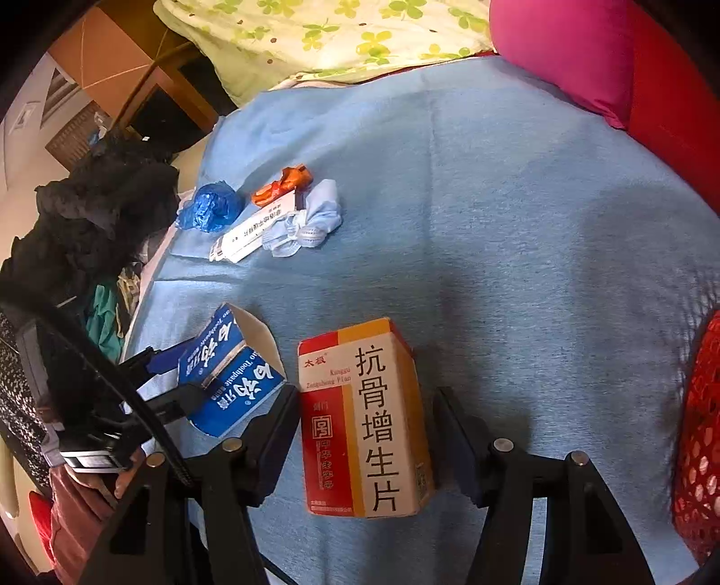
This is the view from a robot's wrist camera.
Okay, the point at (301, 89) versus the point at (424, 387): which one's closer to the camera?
the point at (424, 387)
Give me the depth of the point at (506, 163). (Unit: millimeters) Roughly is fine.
approx. 172 mm
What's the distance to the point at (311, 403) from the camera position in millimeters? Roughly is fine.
approx. 115 mm
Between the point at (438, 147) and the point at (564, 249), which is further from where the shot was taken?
the point at (438, 147)
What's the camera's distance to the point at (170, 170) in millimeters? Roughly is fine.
approx. 548 mm
